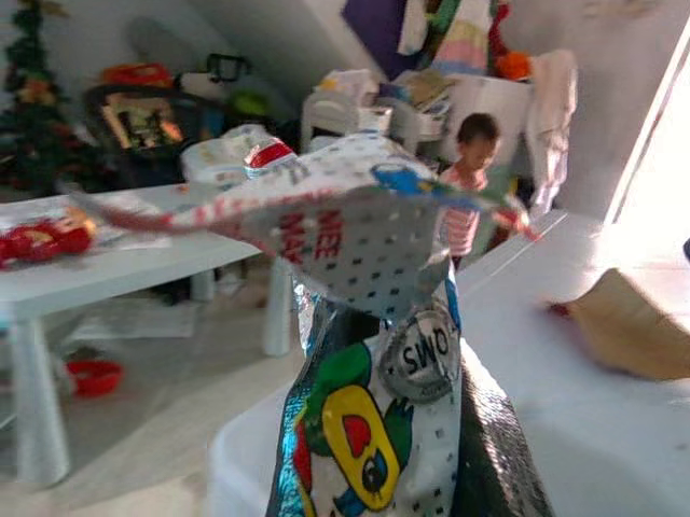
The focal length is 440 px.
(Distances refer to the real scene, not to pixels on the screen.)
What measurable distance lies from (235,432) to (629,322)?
32.5cm

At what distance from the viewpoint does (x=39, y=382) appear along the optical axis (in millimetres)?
872

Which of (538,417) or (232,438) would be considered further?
(538,417)

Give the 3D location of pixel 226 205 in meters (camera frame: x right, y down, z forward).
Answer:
(-0.019, -0.008, 0.069)

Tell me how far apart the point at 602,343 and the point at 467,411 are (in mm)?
338

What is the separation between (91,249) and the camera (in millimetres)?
987

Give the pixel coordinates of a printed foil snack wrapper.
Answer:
(371, 355)

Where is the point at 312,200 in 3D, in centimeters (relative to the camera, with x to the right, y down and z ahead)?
(-0.6, -0.9, 7.0)

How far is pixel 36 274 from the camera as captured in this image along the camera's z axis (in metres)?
0.876

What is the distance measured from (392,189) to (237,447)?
18.5 centimetres

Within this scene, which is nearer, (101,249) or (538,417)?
(538,417)

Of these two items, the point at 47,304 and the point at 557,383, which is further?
the point at 47,304

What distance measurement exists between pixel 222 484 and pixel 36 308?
0.819m

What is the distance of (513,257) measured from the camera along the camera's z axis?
0.534 metres

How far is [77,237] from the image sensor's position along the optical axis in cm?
92.6

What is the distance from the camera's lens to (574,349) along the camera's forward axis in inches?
13.71

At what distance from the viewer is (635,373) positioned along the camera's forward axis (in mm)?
320

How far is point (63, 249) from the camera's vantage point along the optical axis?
91.6 cm
